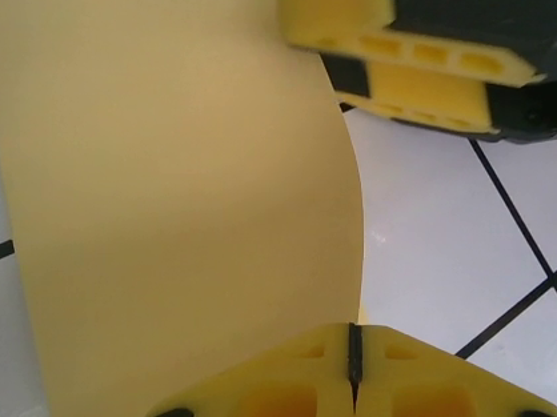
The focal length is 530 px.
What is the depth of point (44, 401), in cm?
13.6
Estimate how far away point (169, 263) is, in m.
0.150
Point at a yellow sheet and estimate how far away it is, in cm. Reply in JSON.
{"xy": [173, 145], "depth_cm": 16.1}
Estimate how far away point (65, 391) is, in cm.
13.7
